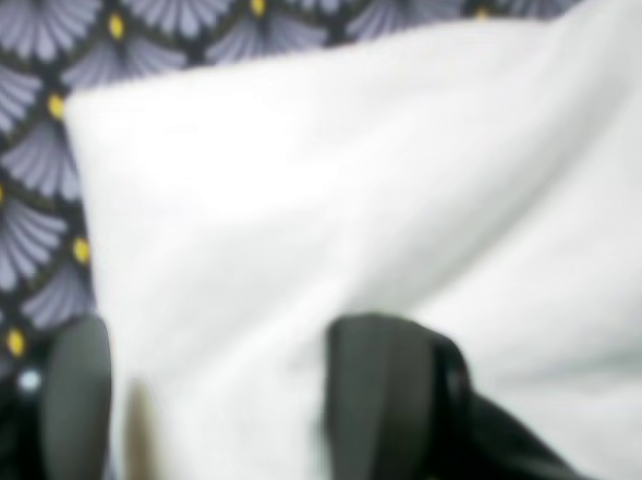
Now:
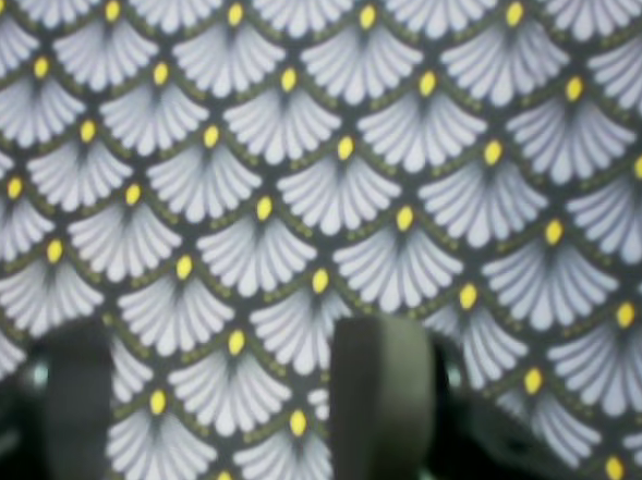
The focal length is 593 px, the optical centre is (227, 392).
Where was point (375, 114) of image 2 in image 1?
out of view
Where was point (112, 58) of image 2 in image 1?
out of view
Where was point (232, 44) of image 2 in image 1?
out of view
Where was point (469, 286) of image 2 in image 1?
out of view
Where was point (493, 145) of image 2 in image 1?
out of view
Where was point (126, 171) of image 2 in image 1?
out of view
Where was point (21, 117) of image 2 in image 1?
out of view
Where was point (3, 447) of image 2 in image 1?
on the gripper
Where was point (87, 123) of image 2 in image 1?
out of view
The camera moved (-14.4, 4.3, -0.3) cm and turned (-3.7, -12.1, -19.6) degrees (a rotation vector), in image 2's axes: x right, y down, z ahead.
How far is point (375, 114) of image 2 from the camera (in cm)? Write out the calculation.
In image 1: out of view, so can't triangulate
Depth ≈ 16.7 cm
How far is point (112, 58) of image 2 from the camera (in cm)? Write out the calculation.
In image 1: out of view, so can't triangulate
Depth ≈ 18.1 cm
